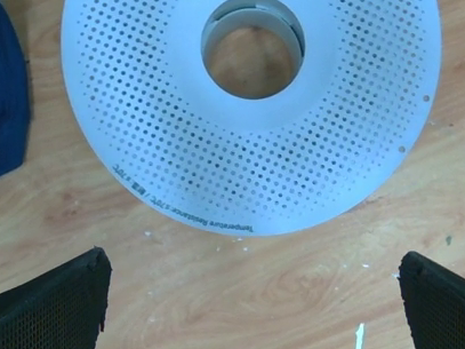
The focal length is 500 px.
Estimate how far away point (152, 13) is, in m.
0.254
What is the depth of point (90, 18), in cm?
25.4
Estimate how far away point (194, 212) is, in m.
0.262
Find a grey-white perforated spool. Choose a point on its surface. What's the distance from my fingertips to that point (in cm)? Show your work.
Where the fingertips would meet: pixel (252, 261), depth ≈ 14.9 cm
Grey-white perforated spool: pixel (250, 166), depth ≈ 26.1 cm
Forward = object depth − fingertip depth = 26.1 − 14.9 = 11.2 cm
Right of the fingertips ≈ -0.1 cm
Down from the fingertips ≈ -3.6 cm
Straight-line distance = √(forward² + right² + down²) = √(11.2² + (-0.1)² + (-3.6)²) = 11.8 cm
